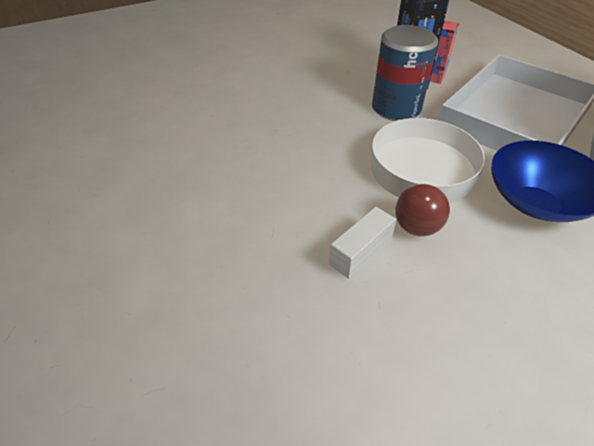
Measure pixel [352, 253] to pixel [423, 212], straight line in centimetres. roughly 8.7 cm
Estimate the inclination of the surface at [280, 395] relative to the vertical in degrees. roughly 90 deg
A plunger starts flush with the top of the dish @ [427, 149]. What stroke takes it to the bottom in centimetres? roughly 2.9 cm
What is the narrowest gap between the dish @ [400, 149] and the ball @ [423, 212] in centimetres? roughly 0.9 cm
